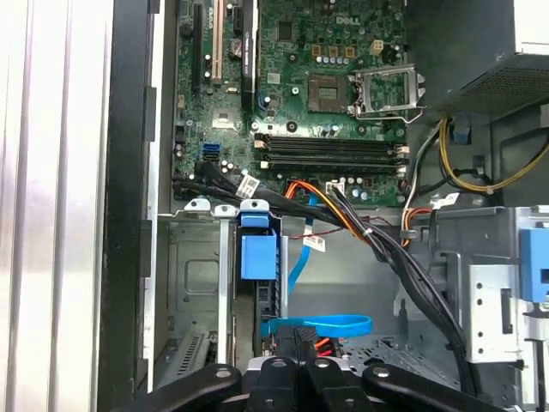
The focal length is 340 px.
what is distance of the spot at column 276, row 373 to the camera Approximately 11.3 cm.
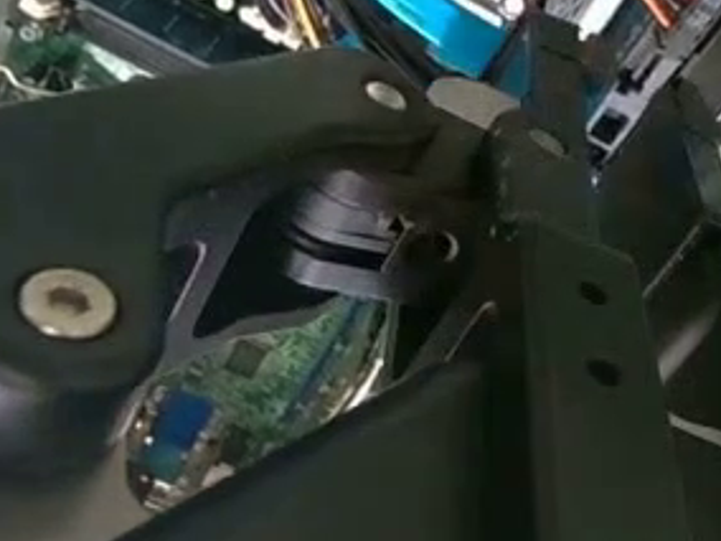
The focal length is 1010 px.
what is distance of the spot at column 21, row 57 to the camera Approximately 38.5 cm.
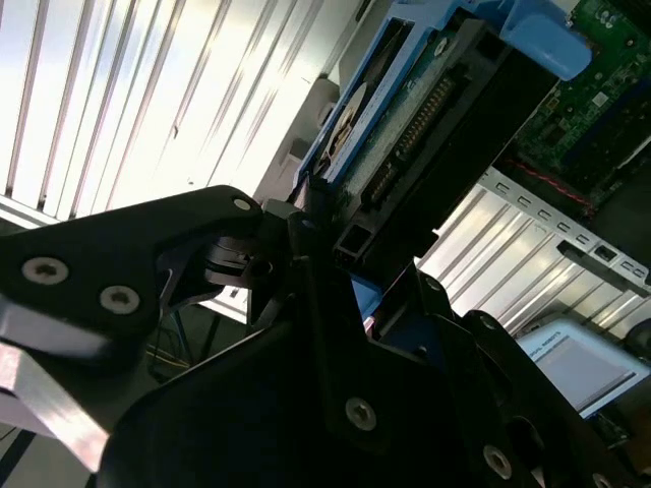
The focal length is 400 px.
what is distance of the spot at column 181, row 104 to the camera Approximately 45.1 cm.
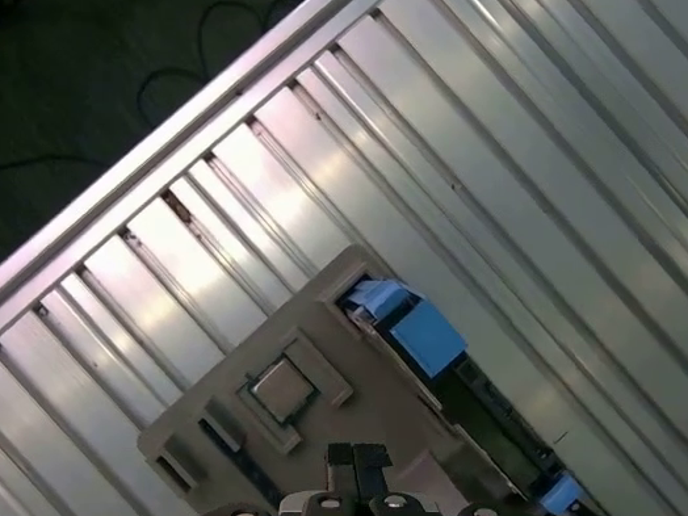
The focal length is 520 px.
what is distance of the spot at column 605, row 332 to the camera Approximately 38.2 cm.
